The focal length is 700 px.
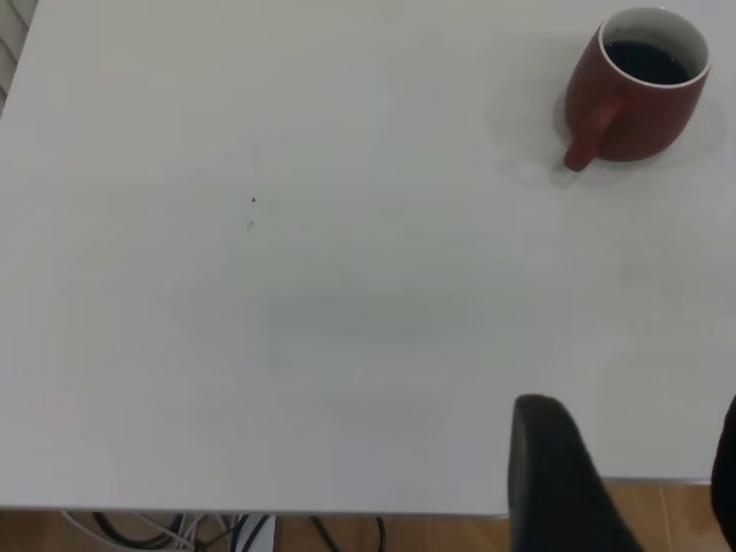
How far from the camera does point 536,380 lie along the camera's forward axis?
49.2 cm

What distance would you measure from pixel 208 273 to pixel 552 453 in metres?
0.455

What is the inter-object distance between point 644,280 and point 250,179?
311 mm

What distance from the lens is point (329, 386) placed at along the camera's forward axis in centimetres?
49.1

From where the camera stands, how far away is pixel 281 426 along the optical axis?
1.577 ft

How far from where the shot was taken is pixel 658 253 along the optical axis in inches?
20.95

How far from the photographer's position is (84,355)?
1.649 feet

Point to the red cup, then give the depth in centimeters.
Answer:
(633,104), 49.5 centimeters

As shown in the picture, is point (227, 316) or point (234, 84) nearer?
point (227, 316)

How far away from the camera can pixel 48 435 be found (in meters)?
0.480

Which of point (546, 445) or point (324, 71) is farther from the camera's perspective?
point (324, 71)

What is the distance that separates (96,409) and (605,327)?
0.361 meters

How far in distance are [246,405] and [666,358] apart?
11.60 inches

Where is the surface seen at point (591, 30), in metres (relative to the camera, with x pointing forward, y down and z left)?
(0.623, -0.223, -0.189)

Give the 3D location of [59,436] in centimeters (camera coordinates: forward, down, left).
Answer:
(47.9, 10.3, 21.3)

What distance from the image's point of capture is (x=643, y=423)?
479mm

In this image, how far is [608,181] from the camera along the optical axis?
22.00 inches

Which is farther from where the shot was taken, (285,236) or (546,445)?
(285,236)
